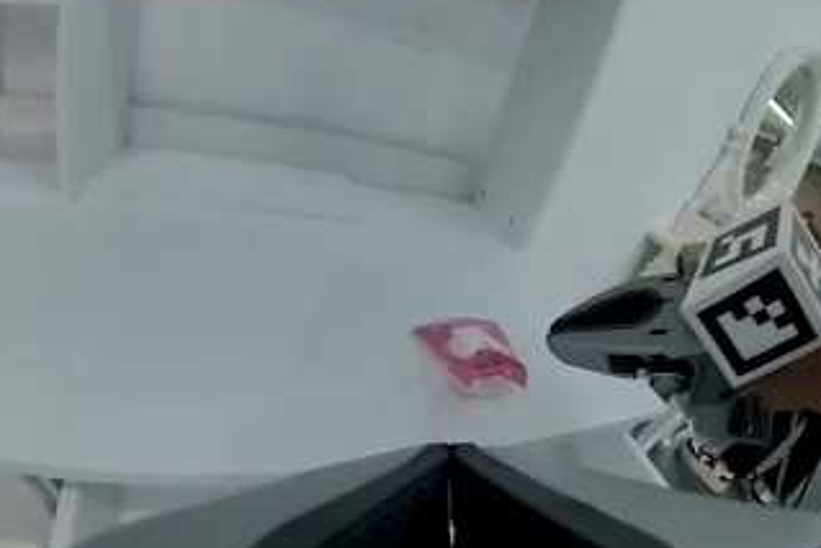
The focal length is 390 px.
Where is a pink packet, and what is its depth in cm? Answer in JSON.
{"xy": [472, 348], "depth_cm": 35.1}
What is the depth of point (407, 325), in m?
0.411
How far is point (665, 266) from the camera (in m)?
1.173
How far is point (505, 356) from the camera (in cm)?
36.0
